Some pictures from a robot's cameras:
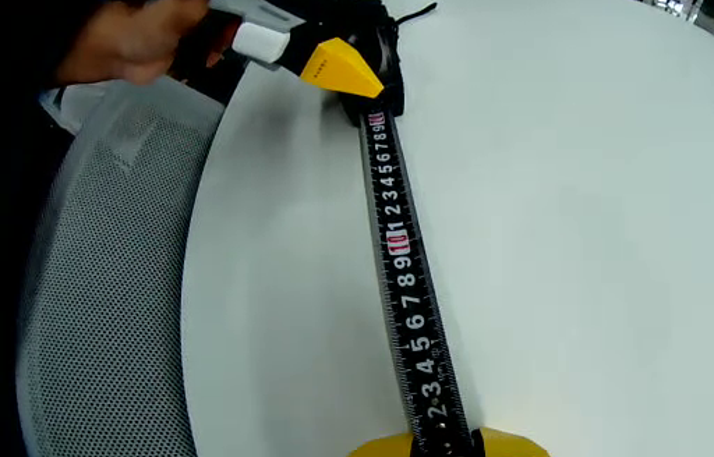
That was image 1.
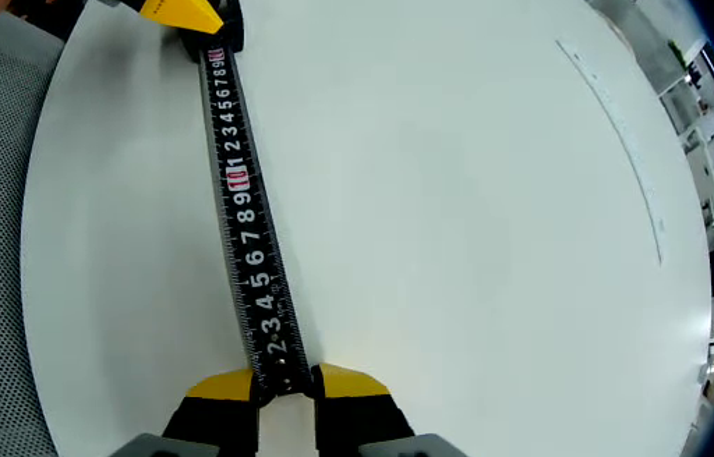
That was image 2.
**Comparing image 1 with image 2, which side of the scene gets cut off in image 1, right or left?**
Right

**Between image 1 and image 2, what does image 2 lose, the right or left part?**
Left

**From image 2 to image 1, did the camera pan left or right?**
Left

